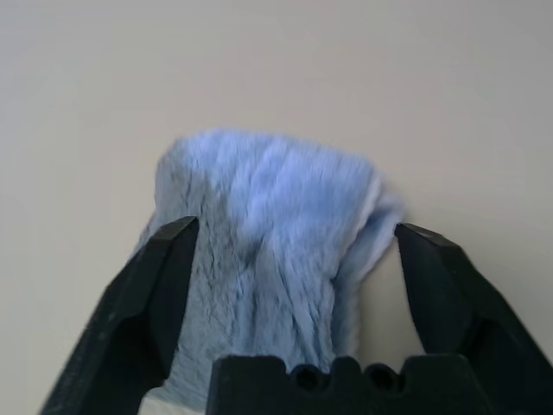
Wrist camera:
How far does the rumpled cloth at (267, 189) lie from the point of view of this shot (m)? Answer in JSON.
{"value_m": 0.164}
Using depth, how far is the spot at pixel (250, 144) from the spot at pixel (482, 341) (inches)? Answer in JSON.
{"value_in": 5.0}
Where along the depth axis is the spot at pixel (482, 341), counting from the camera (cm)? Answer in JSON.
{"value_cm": 7.9}
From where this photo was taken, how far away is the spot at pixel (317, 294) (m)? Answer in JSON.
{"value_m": 0.146}
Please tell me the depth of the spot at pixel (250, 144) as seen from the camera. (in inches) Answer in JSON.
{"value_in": 6.7}
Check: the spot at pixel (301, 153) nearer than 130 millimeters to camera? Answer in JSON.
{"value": false}
